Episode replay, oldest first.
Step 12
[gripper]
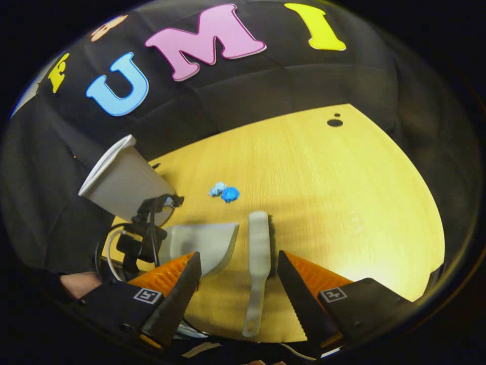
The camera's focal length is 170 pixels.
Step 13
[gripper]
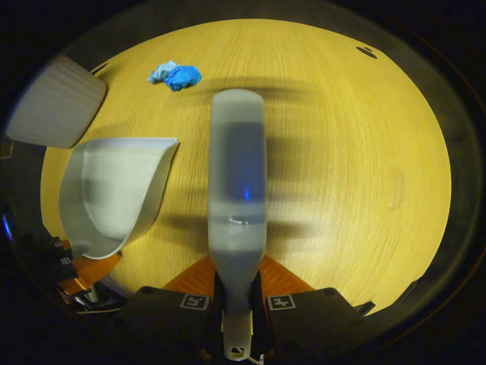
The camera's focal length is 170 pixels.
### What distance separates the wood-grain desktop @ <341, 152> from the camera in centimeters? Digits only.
13.6

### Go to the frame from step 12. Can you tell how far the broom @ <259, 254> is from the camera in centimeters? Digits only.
22.6

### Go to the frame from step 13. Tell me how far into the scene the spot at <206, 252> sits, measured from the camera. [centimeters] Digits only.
14.6

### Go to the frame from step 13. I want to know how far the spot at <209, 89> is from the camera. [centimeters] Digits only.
15.0

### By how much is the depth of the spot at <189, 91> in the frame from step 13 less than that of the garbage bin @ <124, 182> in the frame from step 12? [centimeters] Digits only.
14.4

